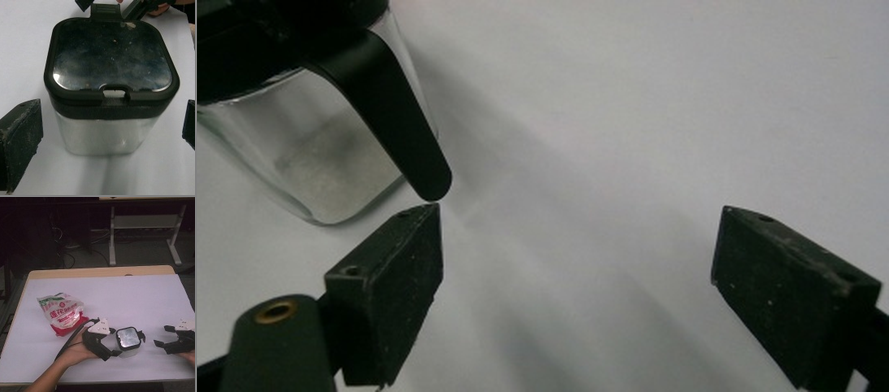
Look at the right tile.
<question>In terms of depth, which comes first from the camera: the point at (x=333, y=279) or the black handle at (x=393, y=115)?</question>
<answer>The point at (x=333, y=279) is nearer the lens.</answer>
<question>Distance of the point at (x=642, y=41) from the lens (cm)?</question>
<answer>Somewhere near 21.4 cm.</answer>
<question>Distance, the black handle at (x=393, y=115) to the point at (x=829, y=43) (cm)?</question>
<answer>It's about 23.3 cm.</answer>
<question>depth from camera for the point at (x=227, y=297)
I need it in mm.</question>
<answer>Roughly 135 mm.</answer>
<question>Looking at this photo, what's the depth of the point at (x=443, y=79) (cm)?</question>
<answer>It's about 20.7 cm away.</answer>
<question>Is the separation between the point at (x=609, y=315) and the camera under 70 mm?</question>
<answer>no</answer>
